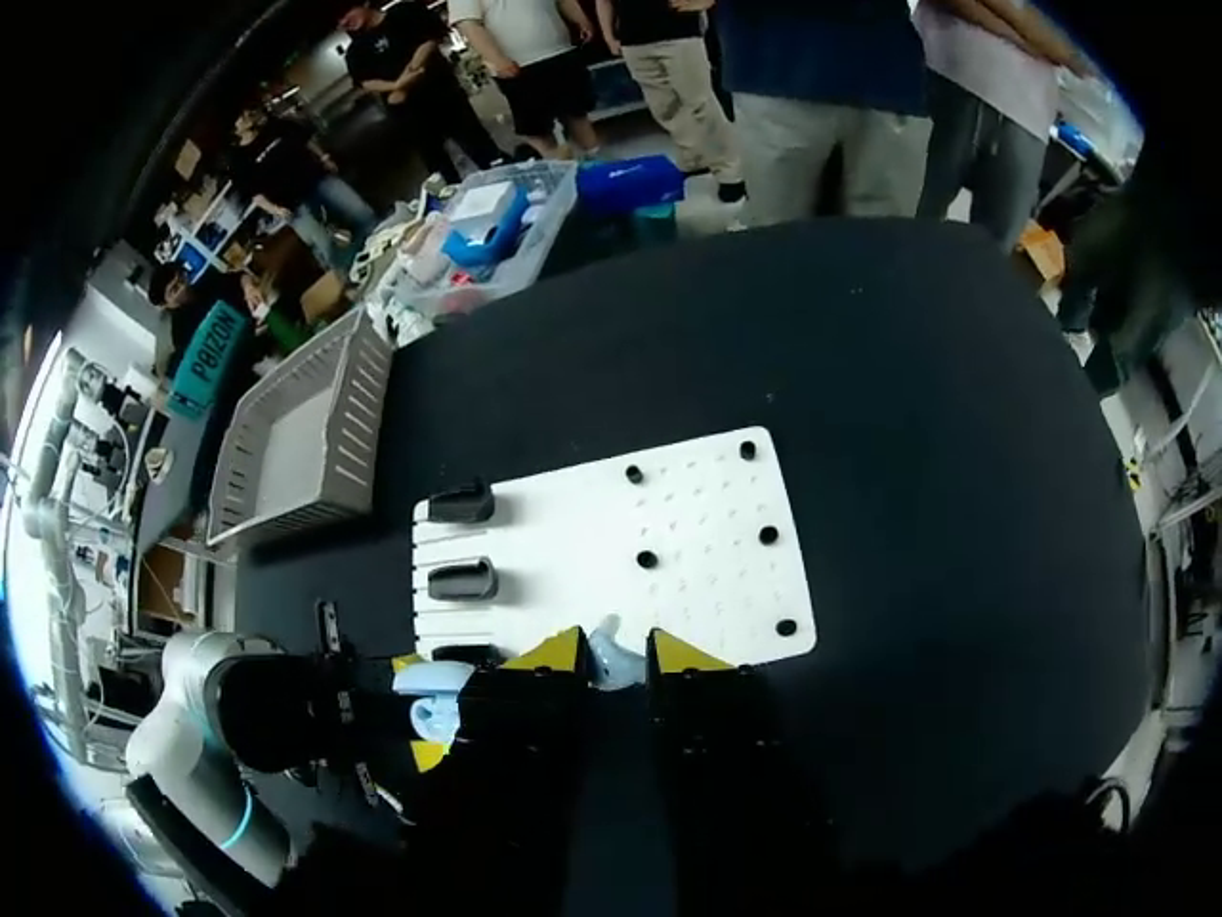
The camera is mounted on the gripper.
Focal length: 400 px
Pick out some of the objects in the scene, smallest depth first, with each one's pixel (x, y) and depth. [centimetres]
white pegboard: [697, 541]; 26.0 cm
black plastic handle: [476, 579]; 26.1 cm
black plastic handle: [472, 503]; 27.9 cm
gray plastic basket: [298, 449]; 43.4 cm
blue plastic container: [503, 239]; 59.1 cm
clear plastic bin: [550, 186]; 61.8 cm
blue plastic container: [627, 186]; 99.2 cm
cardboard box: [325, 300]; 133.6 cm

